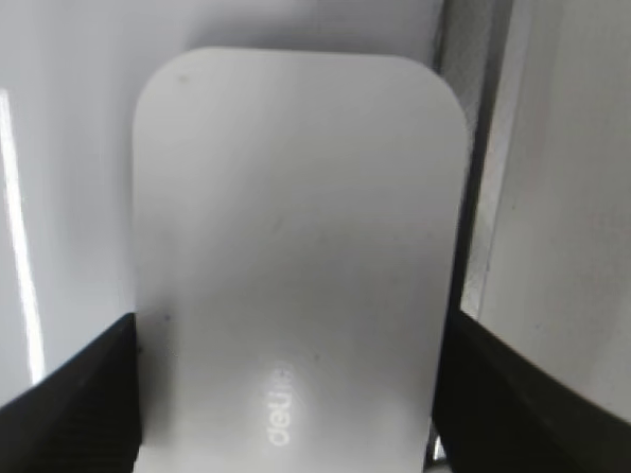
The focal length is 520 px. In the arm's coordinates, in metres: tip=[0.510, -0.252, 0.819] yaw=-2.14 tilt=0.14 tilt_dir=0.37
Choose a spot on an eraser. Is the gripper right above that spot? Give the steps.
Eraser: at (292, 276)
Where the gripper would land: (289, 344)
Offset right in the picture ≈ 0.002 m
Offset up in the picture ≈ 0.024 m
Picture right, in the arm's axes = (cos(yaw), sin(yaw)) = (cos(-2.14), sin(-2.14)) = (-0.539, -0.842)
Picture up, in the arm's axes = (-sin(yaw), cos(yaw)) = (0.842, -0.539)
Move = offset right × picture right + offset up × picture up = 0.002 × (-0.539, -0.842) + 0.024 × (0.842, -0.539) = (0.019, -0.015) m
Goal = tip + move = (0.510, -0.252) + (0.019, -0.015) = (0.529, -0.267) m
Distance to move = √(0.019² + (-0.015)²) = 0.024 m
Lined up (within 0.02 m)? 0.024 ≥ 0.02, so no
